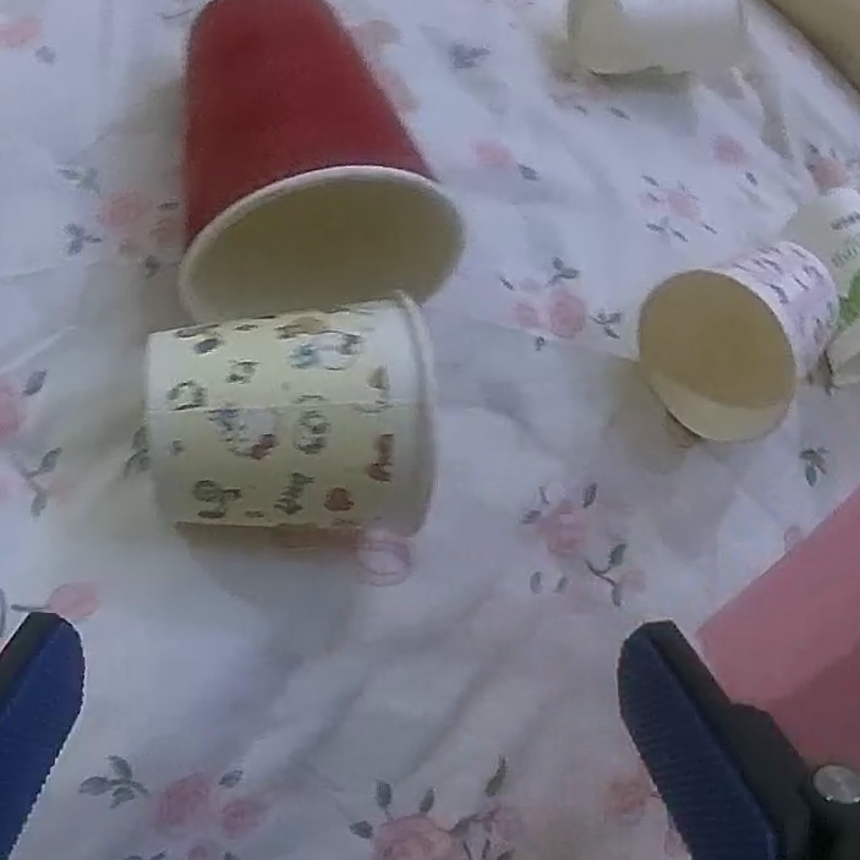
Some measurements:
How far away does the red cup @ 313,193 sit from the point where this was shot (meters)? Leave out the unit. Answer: 0.187
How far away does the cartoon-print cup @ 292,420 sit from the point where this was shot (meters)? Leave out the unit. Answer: 0.182
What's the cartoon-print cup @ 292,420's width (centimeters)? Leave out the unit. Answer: 7.0
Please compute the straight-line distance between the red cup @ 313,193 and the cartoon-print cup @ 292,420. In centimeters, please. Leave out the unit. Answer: 5.9
